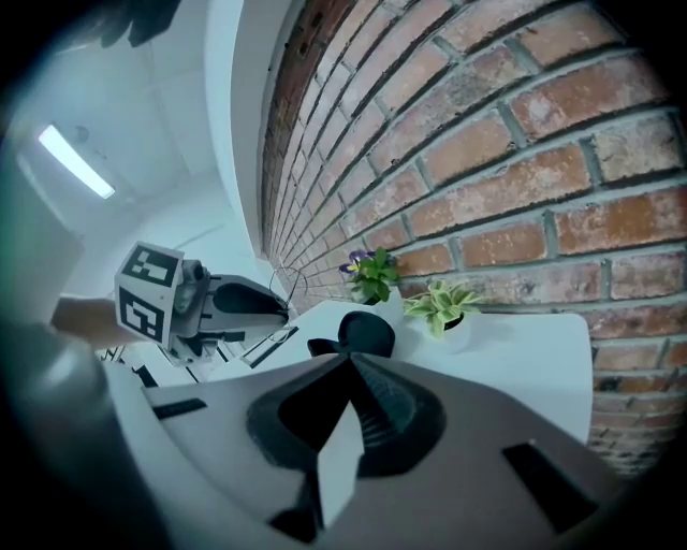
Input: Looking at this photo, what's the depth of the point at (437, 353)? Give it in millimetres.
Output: It's 185 mm away.
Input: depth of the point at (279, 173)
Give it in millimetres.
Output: About 544 mm.
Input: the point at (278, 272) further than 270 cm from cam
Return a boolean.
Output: false
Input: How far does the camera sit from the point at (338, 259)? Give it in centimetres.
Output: 48.6 cm.
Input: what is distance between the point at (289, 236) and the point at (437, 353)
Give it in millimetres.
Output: Straight line: 813 mm.
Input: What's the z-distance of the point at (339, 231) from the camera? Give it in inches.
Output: Roughly 16.2 in.
